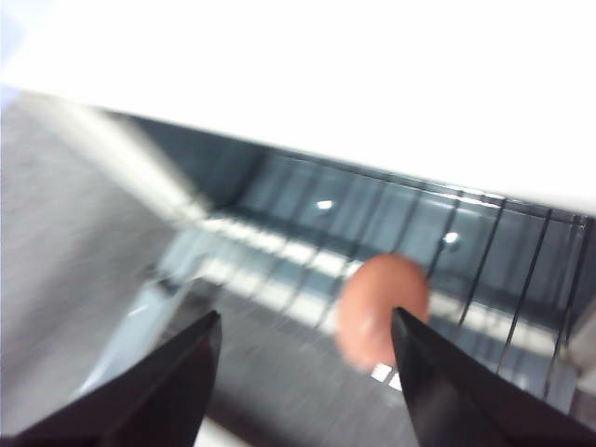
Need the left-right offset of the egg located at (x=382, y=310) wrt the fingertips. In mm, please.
37 right
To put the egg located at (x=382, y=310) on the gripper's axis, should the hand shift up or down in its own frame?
down
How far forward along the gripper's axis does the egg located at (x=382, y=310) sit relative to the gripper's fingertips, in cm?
7.5
